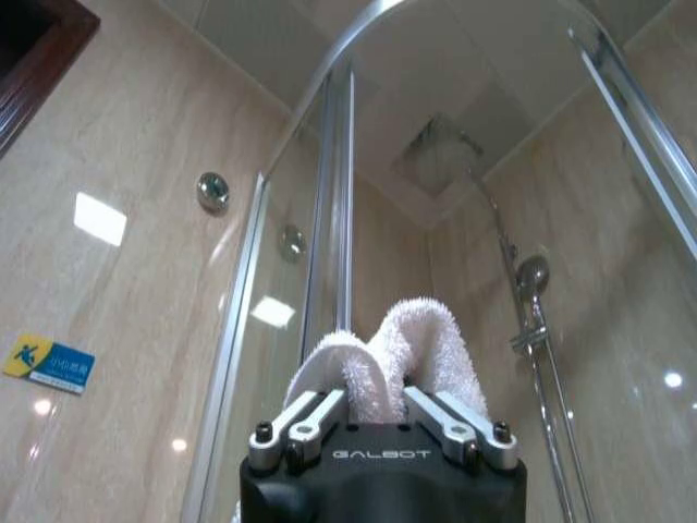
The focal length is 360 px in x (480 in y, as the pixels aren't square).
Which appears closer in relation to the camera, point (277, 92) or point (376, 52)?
point (376, 52)

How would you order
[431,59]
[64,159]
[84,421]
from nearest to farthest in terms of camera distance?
[84,421] < [64,159] < [431,59]

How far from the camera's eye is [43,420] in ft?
2.109

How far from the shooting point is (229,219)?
3.444 ft

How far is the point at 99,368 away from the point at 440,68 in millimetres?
1006

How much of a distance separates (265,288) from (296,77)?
2.224 feet

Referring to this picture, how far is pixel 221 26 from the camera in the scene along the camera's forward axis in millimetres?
1210

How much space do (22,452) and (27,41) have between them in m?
0.804

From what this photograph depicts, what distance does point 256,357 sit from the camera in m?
0.873

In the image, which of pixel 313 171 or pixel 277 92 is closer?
pixel 313 171

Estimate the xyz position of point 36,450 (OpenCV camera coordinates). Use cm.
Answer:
(-55.4, 24.2, 62.3)

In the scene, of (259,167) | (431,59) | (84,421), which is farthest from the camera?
(259,167)

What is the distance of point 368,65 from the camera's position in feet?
3.069

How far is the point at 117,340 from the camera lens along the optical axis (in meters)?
0.762

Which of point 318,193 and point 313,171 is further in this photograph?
point 313,171

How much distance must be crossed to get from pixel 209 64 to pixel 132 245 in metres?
0.623

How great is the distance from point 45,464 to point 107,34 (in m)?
0.877

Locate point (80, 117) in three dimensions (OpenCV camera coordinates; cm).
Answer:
(-68.1, -28.2, 88.7)

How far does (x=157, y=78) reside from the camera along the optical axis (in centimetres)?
107.4

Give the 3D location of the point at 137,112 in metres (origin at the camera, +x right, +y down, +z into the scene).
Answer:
(-0.599, -0.324, 0.991)

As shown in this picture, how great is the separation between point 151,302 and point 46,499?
1.088ft

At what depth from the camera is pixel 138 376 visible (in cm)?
76.0

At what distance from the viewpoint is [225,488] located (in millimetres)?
734
